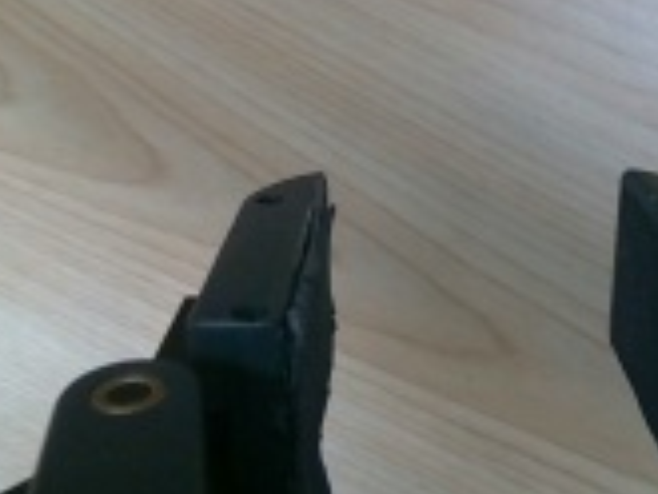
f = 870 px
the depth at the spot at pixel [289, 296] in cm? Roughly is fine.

8

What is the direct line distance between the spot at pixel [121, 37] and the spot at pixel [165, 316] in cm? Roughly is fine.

6

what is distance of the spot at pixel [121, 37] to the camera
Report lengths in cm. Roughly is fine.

18

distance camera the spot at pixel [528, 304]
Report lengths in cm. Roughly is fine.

17

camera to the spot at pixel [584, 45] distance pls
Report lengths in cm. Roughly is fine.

17

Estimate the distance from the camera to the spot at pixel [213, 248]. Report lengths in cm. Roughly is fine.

18

